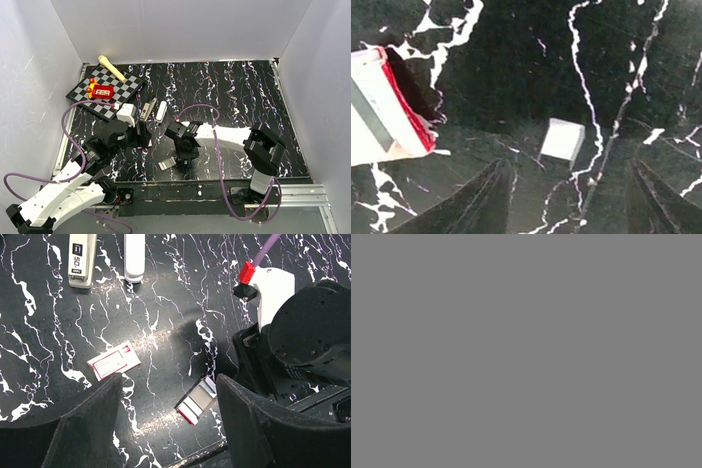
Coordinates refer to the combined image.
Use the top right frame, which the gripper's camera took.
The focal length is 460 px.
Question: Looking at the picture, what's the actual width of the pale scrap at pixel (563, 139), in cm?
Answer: 1.3 cm

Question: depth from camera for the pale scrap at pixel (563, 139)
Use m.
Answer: 0.164 m

